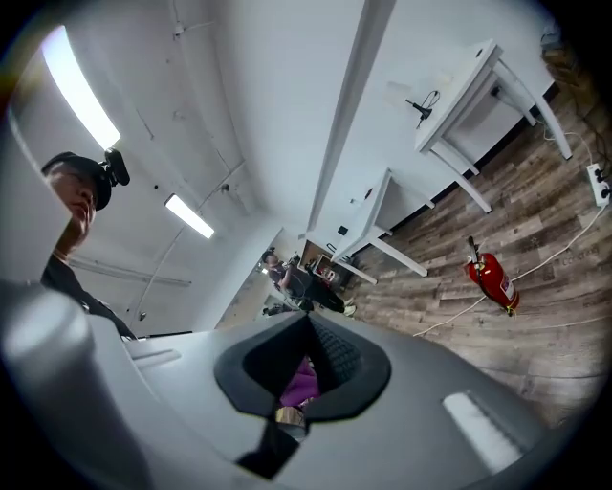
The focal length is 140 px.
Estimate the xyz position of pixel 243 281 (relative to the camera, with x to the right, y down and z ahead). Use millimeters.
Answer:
(-1630, 997, 3325)

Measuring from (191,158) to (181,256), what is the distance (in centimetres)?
208.9

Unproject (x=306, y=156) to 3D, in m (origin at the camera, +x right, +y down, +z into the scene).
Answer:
(-0.041, -1.113, 1.745)

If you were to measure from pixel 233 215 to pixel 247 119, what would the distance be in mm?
2340

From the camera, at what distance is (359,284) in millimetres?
2464

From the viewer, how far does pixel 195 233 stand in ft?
8.705

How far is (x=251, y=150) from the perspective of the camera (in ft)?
6.951

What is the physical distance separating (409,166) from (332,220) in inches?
72.94

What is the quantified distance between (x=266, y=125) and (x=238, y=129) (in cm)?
63.6

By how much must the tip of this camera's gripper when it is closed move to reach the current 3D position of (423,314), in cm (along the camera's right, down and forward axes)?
(88.9, 51.4, 78.1)

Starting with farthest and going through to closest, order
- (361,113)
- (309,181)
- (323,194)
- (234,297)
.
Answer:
(234,297) > (323,194) > (309,181) > (361,113)

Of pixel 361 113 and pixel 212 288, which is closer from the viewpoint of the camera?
pixel 361 113

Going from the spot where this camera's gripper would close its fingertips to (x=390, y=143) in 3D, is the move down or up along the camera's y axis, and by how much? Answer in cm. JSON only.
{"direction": "up", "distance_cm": 103.2}

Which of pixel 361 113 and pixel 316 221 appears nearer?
pixel 361 113

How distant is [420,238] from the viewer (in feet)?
4.693

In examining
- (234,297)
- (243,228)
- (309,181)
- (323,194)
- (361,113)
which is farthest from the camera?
(243,228)

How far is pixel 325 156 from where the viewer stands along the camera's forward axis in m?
1.626

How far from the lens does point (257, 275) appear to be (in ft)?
14.689

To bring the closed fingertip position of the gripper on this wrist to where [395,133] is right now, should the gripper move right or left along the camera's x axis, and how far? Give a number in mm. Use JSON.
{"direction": "right", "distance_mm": 818}

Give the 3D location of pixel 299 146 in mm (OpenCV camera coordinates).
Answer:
(-125, -1201, 1654)

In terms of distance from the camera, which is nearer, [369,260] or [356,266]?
[369,260]

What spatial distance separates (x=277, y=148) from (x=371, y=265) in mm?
2393

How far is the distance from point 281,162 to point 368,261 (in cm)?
230.0

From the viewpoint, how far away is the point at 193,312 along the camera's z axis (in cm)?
287.5

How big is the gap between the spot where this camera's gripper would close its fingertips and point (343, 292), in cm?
312.4

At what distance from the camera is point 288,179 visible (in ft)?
7.707

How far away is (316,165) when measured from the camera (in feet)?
5.858
